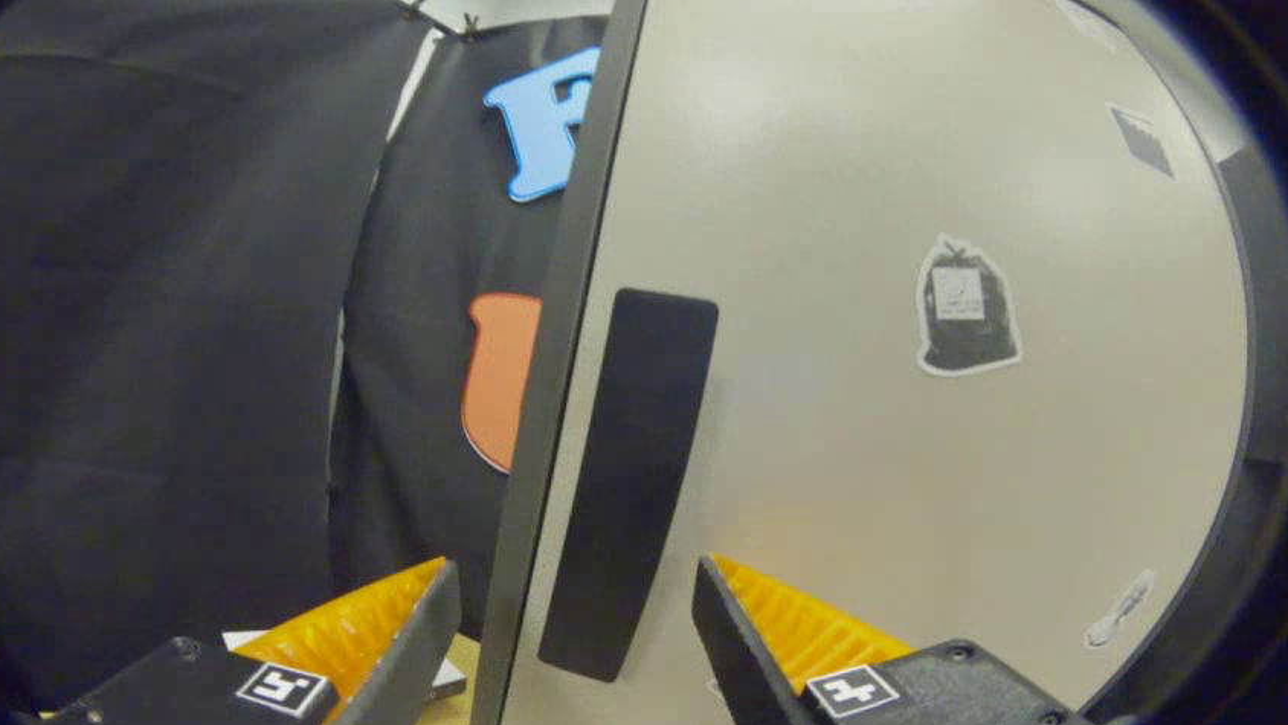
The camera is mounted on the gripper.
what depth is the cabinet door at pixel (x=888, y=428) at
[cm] 12.8 centimeters
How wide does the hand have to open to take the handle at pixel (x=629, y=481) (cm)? 2.7 centimeters
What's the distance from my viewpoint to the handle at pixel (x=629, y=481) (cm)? 12.8 centimeters
